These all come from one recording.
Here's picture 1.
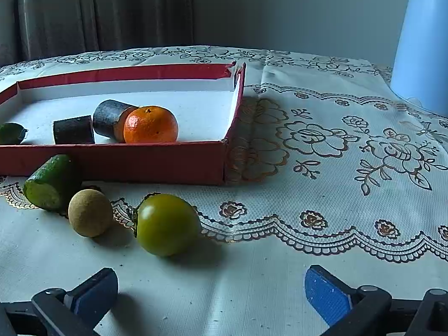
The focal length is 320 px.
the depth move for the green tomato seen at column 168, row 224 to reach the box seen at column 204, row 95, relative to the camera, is farther
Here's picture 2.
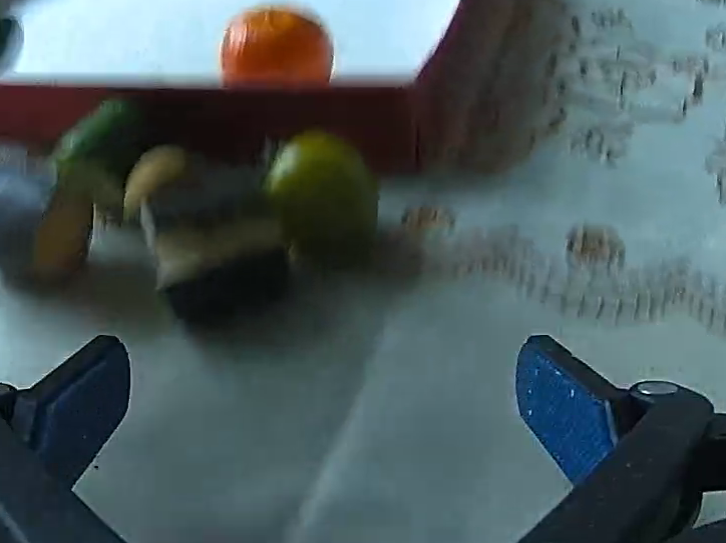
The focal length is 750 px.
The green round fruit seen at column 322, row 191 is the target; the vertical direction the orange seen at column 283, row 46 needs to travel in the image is down.
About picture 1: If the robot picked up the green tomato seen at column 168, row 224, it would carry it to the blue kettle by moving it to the right in the frame.
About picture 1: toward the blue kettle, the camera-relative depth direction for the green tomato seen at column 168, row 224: farther
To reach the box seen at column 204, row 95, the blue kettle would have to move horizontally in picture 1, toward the left.
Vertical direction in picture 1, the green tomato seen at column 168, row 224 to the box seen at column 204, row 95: up.
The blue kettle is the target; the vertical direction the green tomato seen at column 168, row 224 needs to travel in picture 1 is up.
